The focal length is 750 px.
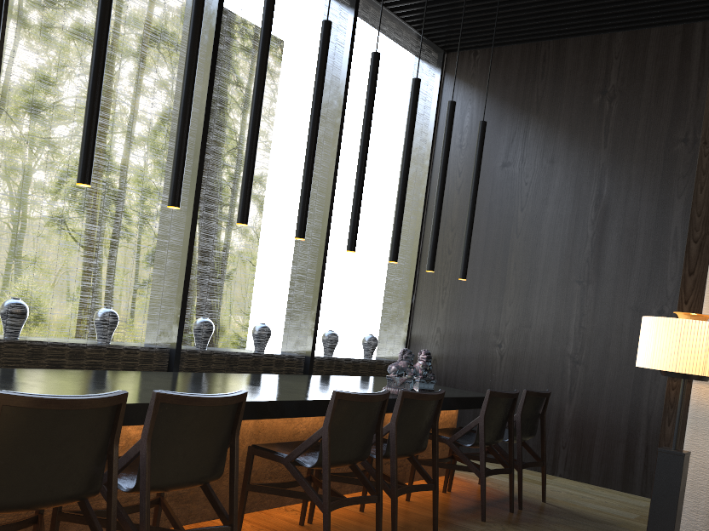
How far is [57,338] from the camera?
4.51 m

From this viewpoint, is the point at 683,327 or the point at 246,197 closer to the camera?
the point at 683,327

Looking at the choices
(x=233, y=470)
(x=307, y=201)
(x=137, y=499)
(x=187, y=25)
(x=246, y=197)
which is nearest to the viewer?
(x=233, y=470)

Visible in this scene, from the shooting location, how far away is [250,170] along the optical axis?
158 inches

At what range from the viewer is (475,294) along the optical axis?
23.9ft

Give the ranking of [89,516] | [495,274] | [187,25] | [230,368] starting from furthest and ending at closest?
[495,274]
[230,368]
[187,25]
[89,516]

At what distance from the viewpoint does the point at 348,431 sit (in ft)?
11.6

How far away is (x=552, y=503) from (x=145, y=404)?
11.5 feet

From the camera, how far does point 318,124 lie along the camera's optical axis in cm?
444

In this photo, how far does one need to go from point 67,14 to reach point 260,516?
3.10 m

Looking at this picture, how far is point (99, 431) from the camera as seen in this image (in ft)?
7.90

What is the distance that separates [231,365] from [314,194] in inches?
68.3

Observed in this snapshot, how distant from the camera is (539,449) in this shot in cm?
669

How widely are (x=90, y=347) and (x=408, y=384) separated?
6.72 ft

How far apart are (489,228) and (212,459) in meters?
4.92

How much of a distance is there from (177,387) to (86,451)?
138cm

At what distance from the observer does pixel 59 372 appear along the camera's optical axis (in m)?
3.77

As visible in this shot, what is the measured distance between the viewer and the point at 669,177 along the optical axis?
640cm

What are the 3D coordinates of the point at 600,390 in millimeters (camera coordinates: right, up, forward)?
(2114, -1074, 6461)

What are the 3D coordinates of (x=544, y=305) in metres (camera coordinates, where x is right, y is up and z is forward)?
(1.72, -0.37, 6.86)

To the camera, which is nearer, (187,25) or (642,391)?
(187,25)

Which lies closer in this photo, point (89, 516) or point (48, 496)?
point (48, 496)

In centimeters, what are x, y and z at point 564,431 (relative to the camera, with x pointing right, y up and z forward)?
(185, -147, 658)
